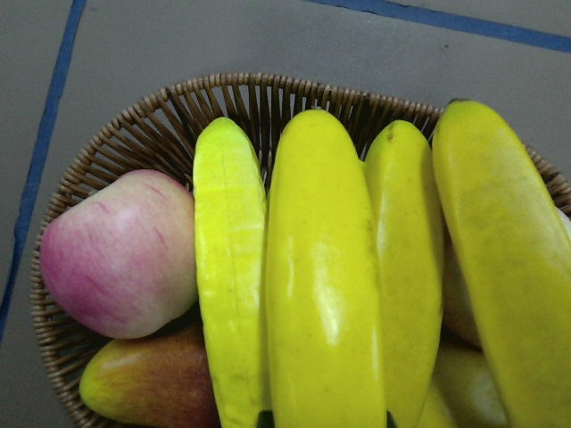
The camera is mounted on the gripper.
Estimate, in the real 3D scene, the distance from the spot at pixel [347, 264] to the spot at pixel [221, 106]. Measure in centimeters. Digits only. 13.8
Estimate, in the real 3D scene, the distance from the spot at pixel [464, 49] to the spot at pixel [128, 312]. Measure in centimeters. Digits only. 25.0
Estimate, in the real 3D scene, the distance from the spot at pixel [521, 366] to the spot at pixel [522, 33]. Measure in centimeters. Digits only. 22.0
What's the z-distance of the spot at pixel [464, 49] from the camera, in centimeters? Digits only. 26.4
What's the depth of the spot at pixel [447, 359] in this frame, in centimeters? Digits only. 19.2
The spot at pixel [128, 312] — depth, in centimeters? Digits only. 18.2
